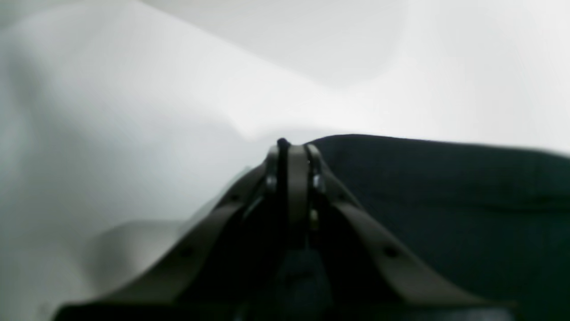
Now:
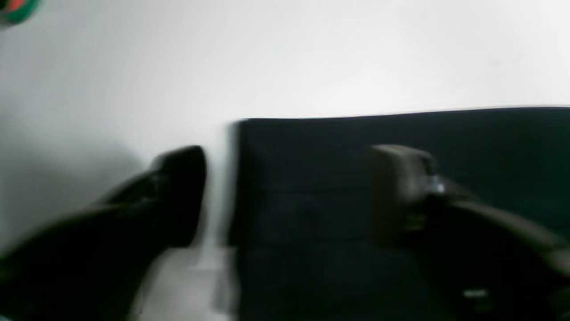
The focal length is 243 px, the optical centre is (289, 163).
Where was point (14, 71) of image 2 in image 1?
out of view
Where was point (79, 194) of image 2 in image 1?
out of view
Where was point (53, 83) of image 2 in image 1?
out of view
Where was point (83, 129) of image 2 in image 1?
out of view
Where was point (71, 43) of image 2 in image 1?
out of view
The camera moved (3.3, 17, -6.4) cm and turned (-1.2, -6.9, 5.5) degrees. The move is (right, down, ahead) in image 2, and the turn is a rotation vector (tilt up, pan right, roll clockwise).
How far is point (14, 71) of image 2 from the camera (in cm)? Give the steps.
In image 1: out of view, so can't triangulate
Depth ≈ 24.2 cm
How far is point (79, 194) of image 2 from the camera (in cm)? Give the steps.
In image 1: out of view, so can't triangulate
Depth ≈ 22.5 cm
